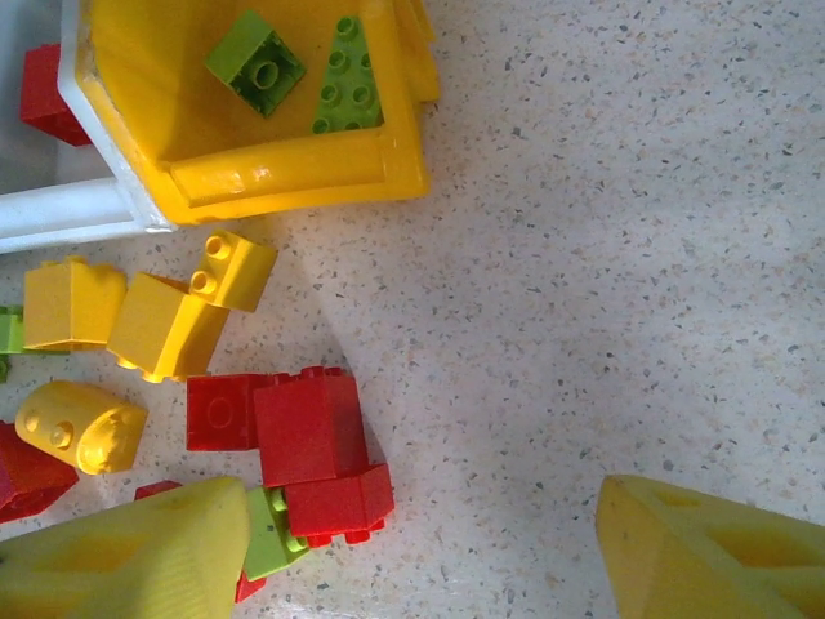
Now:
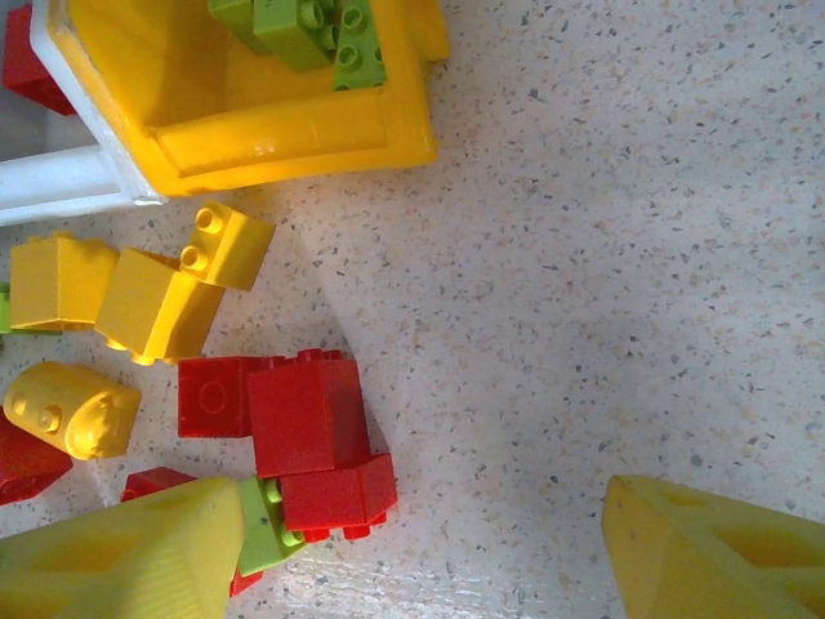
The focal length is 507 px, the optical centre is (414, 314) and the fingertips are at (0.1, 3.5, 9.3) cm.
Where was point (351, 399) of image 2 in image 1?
[351, 413]
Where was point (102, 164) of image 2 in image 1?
[117, 195]
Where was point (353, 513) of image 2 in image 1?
[354, 519]
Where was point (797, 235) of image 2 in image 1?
[752, 260]
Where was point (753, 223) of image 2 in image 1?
[714, 250]
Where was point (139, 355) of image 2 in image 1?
[150, 373]
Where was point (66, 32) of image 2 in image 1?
[92, 79]
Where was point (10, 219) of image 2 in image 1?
[24, 245]
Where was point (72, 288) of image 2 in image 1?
[85, 310]
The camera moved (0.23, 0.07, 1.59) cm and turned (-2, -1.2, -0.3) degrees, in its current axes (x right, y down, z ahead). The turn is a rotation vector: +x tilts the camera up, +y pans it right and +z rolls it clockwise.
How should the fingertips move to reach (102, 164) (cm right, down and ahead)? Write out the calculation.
Same point in image 1: (117, 195)
Lens distortion: small
Corrected for the turn = (117, 195) rotated by (2, 1.2, 0.3) degrees = (129, 176)
Disparity in x = 129 − 102 = 27 px
Pixels from centre = 129 − 414 = -285 px
Depth = (focal length × move right − pixels from centre × move ahead) ÷ disparity = (507 × 0.23 − (-285) × 1.59) ÷ 27 = (116.61 − (-453.15)) ÷ 27 = 569.76 ÷ 27 = 21.1 cm
Right of the camera ≈ -13.2 cm
Down from the camera ≈ -6.3 cm
From the fingertips = (right, down, depth) − fingertips = (-13.2, -6.3, 21.1) − (0.1, 3.5, 9.3) = (-13.3, -9.8, 11.8) cm
Is that point where the fingertips would close? no
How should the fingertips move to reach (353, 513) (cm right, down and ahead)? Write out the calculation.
Same point in image 1: (354, 519)
Lens distortion: small
Corrected for the turn = (354, 519) rotated by (2, 1.2, 0.3) degrees = (364, 498)
Disparity in y = 498 − 513 = -15 px
Pixels from centre = 498 − 314 = 184 px
Depth = (focal length × move down − pixels from centre × move ahead) ÷ disparity = (507 × 0.07 − 184 × 1.59) ÷ (-15) = (35.49 − 292.56) ÷ (-15) = -257.07 ÷ (-15) = 17.1 cm
Right of the camera = (x − centre x) × depth ÷ focal length = (353 − 414) × 17.1 ÷ 507 = -2.1 cm
Down from the camera = (y − centre y) × depth ÷ focal length = (513 − 314) × 17.1 ÷ 507 = 6.7 cm
From the fingertips = (right, down, depth) − fingertips = (-2.1, 6.7, 17.1) − (0.1, 3.5, 9.3) = (-2.2, 3.2, 7.8) cm
Is that point where the fingertips would close? no
